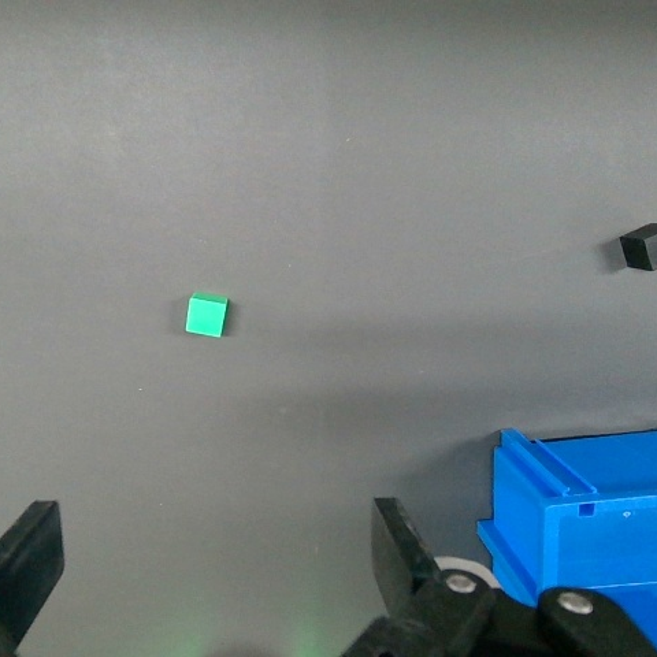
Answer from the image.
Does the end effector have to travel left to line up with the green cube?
Yes
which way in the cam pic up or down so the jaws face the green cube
Up
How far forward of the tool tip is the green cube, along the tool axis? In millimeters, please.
381 mm
